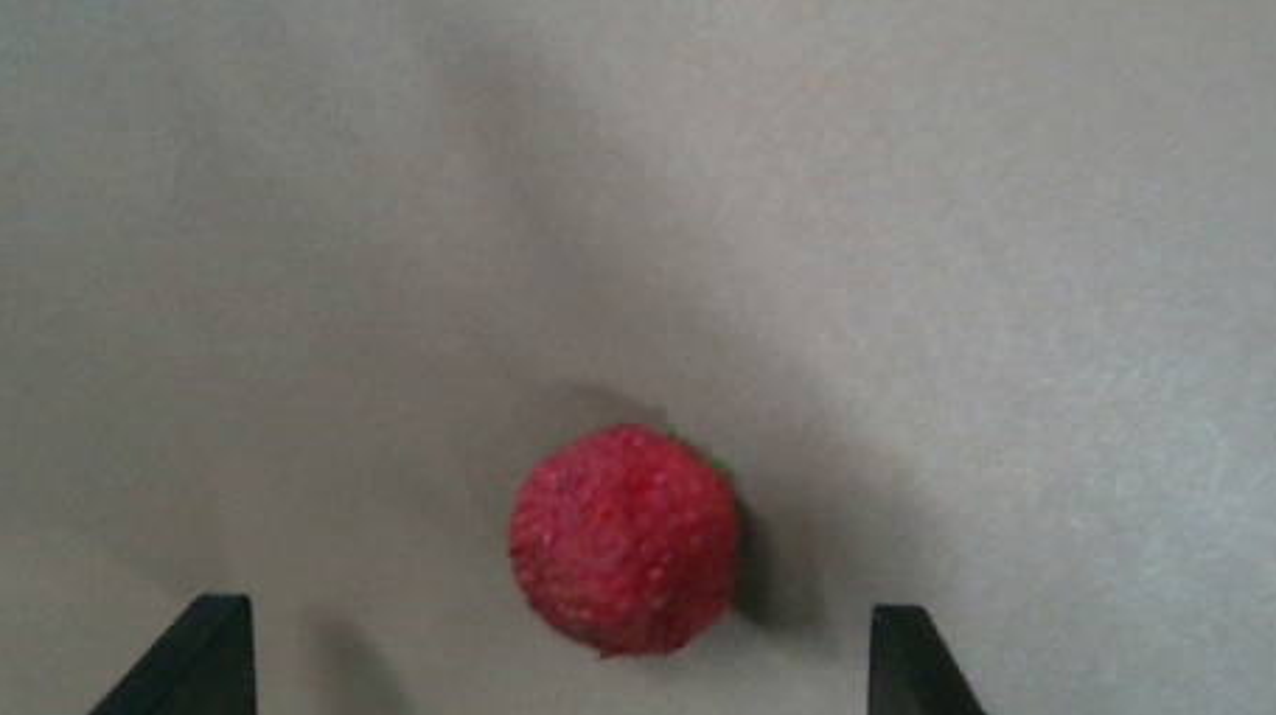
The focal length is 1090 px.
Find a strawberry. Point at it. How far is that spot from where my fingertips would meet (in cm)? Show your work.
Where the fingertips would meet: pixel (563, 666), depth ≈ 16.4 cm
Strawberry: pixel (623, 542), depth ≈ 14.1 cm
Ahead = object depth - fingertip depth = 14.1 - 16.4 = -2.3 cm
Right of the fingertips ≈ 0.9 cm
Down from the fingertips ≈ -2.5 cm
Distance = sqrt(ahead^2 + right^2 + down^2) = sqrt((-2.3)^2 + 0.9^2 + (-2.5)^2) = 3.5 cm
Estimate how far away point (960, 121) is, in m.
0.154
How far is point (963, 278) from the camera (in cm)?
15.6
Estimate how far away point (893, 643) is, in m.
0.137
